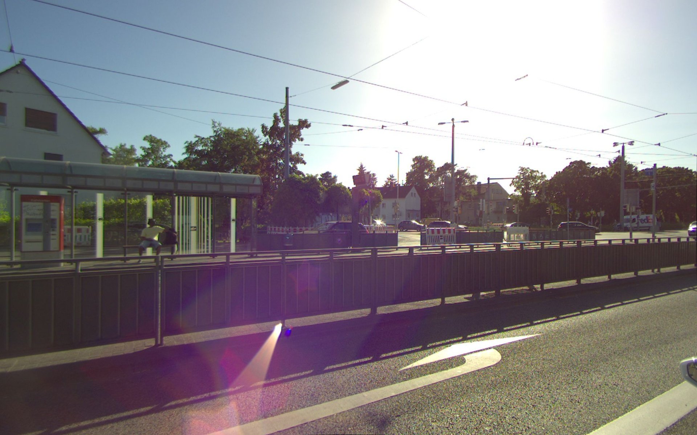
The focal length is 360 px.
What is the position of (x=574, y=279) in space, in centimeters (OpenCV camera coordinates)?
(515, 131, 827)

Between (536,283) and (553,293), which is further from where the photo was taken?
(536,283)

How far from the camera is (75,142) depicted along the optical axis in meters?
26.5

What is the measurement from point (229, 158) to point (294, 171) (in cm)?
2680

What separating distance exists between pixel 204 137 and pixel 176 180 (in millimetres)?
46122

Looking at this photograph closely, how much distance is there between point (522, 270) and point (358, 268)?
12.9 feet

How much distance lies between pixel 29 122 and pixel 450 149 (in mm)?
36586

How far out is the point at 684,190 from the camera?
242 feet

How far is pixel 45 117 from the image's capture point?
25.1 m

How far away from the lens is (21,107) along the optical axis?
78.8 ft

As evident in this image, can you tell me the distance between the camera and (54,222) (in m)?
10.4

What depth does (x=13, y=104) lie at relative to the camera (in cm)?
2362

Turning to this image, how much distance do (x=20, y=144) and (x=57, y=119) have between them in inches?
111

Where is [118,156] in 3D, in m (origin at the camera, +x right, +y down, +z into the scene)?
(-31.96, -8.48, 49.08)

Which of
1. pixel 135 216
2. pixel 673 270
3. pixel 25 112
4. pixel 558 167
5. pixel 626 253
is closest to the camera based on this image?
pixel 626 253

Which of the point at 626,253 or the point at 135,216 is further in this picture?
the point at 135,216

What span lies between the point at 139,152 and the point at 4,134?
17.5 meters

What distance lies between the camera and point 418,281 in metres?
5.81

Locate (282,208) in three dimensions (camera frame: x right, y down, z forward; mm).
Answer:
(-4740, -787, 24602)

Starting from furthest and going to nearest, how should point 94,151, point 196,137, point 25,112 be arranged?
point 196,137, point 94,151, point 25,112

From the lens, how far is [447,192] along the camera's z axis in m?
40.4

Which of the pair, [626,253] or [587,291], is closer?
[587,291]

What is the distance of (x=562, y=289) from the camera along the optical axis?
7.31 m
